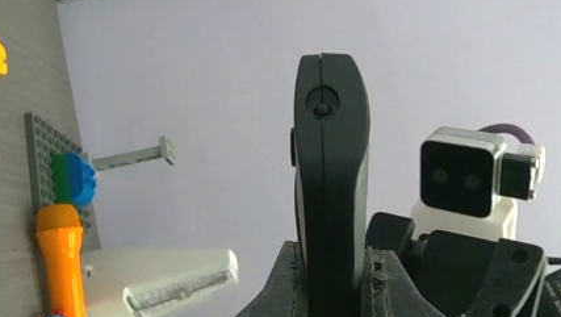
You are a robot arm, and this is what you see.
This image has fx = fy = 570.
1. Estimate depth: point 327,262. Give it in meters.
0.105 meters
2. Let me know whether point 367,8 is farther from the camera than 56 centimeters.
yes
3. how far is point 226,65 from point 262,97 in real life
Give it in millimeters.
79 millimeters
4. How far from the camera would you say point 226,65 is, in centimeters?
94.6 centimeters
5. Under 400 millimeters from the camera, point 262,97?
no
